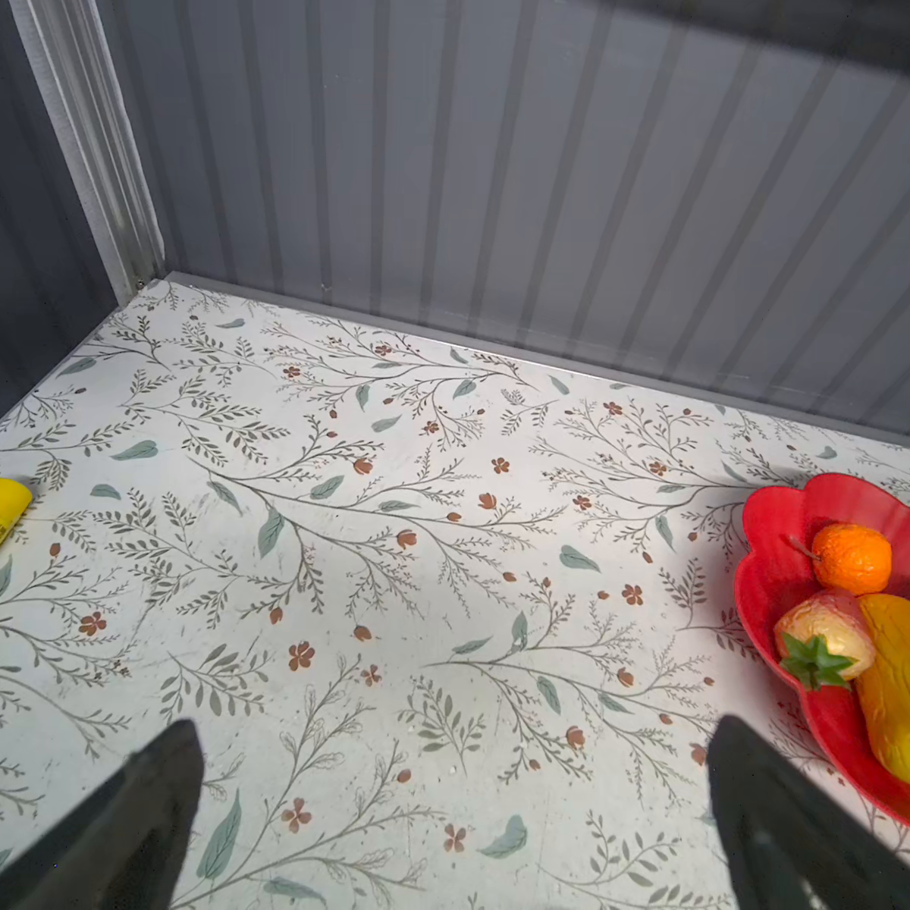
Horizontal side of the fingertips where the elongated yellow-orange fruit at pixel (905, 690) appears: right
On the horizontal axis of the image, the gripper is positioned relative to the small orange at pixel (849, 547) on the left.
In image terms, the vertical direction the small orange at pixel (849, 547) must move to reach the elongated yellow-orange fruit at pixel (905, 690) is down.
